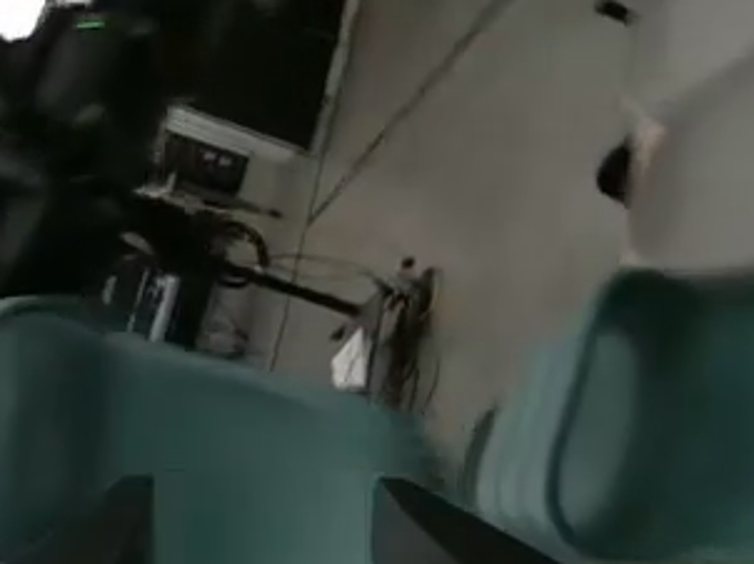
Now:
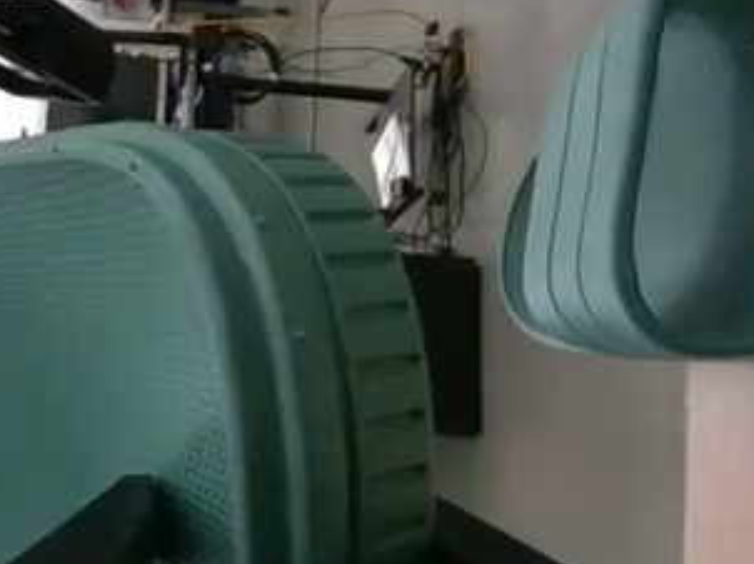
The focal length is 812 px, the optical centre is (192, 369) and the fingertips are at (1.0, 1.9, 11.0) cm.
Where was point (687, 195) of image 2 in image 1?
[598, 454]
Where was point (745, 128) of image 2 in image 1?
[642, 415]
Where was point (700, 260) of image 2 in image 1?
[604, 495]
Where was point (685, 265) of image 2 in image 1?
[594, 498]
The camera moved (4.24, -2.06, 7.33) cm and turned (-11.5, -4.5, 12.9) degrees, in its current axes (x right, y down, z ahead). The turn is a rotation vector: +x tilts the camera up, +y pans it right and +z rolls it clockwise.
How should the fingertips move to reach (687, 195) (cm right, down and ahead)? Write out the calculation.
Same point in image 1: (598, 454)
Lens distortion: small, but the point shifts too little to triangulate reliably
Depth by eye ≈ 21.9 cm
Right of the camera = (x − centre x) × depth / focal length = (687 − 192) × 21.9 / 812 = 13.4 cm
Down from the camera = (y − centre y) × depth / focal length = (195 − 369) × 21.9 / 812 = -4.7 cm
From the fingertips = (right, down, depth) − fingertips = (13.4, -4.7, 21.9) − (1.0, 1.9, 11.0) = (12.4, -6.6, 10.9) cm
Between the fingers? no
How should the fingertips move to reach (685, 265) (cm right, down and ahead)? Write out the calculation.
Same point in image 1: (594, 498)
Lens distortion: small
With the camera's turn undone = (594, 498) rotated by (11.5, 4.5, -12.9) degrees = (677, 233)
Parallax in y = 233 − 265 = -32 px
Pixels from centre = 233 − 369 = -136 px
Depth = (focal length × move down − pixels from centre × move ahead) / parallax = (812 × (-2.06) − (-136) × 7.33) / (-32) = (-1672.72 − (-996.88)) / (-32) = -675.84 / (-32) = 21.1 cm
Right of the camera ≈ 13.0 cm
Down from the camera ≈ -2.7 cm
From the fingertips = (right, down, depth) − fingertips = (13.0, -2.7, 21.1) − (1.0, 1.9, 11.0) = (12.0, -4.6, 10.1) cm
Between the fingers? no
